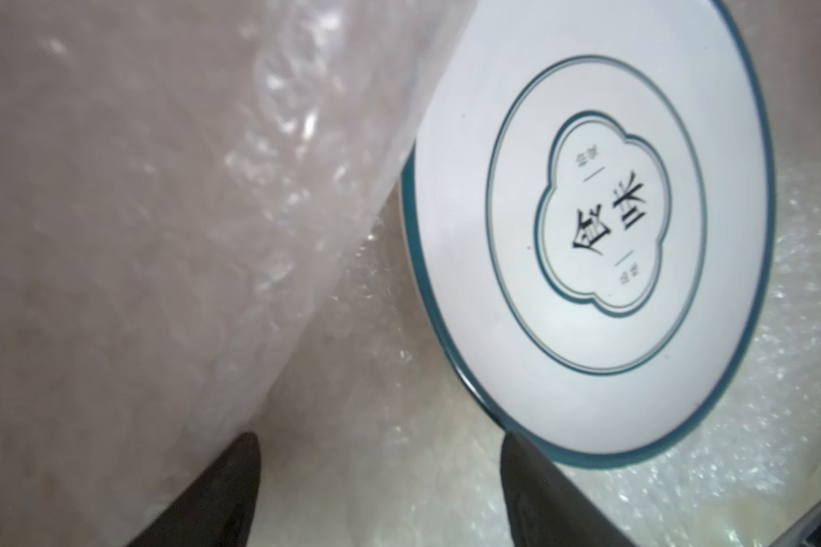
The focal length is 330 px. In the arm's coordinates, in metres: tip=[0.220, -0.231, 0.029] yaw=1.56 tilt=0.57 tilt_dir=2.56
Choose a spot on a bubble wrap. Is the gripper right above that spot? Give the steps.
Bubble wrap: at (382, 444)
Going straight down, the gripper lands at: (365, 430)
Gap right in the picture ≈ 0.006 m
Gap up in the picture ≈ -0.006 m
Picture right, in the arm's axes = (cos(yaw), sin(yaw)) = (cos(1.56), sin(1.56)) = (0.011, 1.000)
Picture up, in the arm's axes = (-sin(yaw), cos(yaw)) = (-1.000, 0.011)
Move = gap right · picture right + gap up · picture up = 0.006 · (0.011, 1.000) + (-0.006) · (-1.000, 0.011) = (0.006, 0.006) m
Target = tip + move = (0.220, -0.231) + (0.006, 0.006) = (0.226, -0.225) m
Length of the move = √(0.006² + 0.006²) = 0.008 m
Lined up (within 0.02 m)? 0.008 < 0.02, so yes
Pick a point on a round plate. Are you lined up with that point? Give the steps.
Round plate: at (589, 198)
Going straight down, the gripper lands at: (365, 430)
Gap right in the picture ≈ 0.091 m
Gap up in the picture ≈ 0.076 m
Picture right, in the arm's axes = (cos(yaw), sin(yaw)) = (cos(1.56), sin(1.56)) = (0.011, 1.000)
Picture up, in the arm's axes = (-sin(yaw), cos(yaw)) = (-1.000, 0.011)
Move = gap right · picture right + gap up · picture up = 0.091 · (0.011, 1.000) + 0.076 · (-1.000, 0.011) = (-0.075, 0.092) m
Target = tip + move = (0.220, -0.231) + (-0.075, 0.092) = (0.145, -0.139) m
Length of the move = √((-0.075)² + 0.092²) = 0.119 m
Lined up (within 0.02 m)? 0.119 ≥ 0.02, so no
